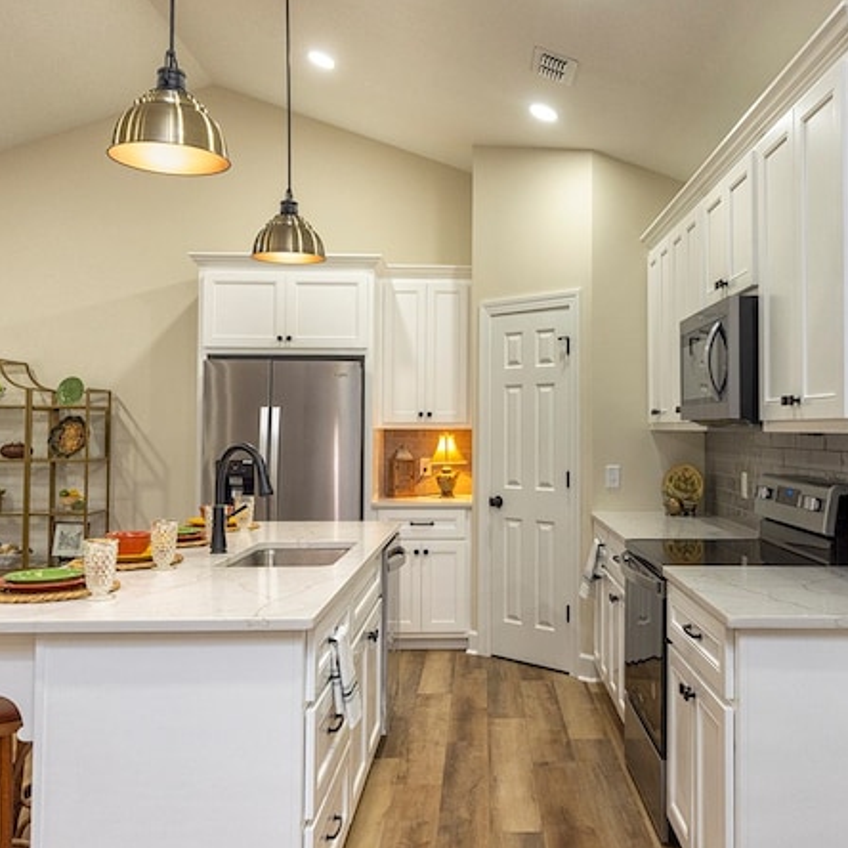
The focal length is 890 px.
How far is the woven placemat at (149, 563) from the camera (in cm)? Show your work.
Endpoints: (117, 564), (184, 557)
Real size ~ 20.4 cm
Size in pixels = sqrt((184 - 117)**2 + (564 - 557)**2) = 67 px
Distance from the camera = focal length * real size / size in pixels = 890 * 20.4 / 67 = 271.0 cm
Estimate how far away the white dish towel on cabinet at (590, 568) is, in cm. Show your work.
Endpoints: (601, 540), (582, 599)
Real size ~ 31.1 cm
Size in pixels = sqrt((601 - 582)**2 + (599 - 540)**2) = 62 px
Distance from the camera = focal length * real size / size in pixels = 890 * 31.1 / 62 = 446.4 cm
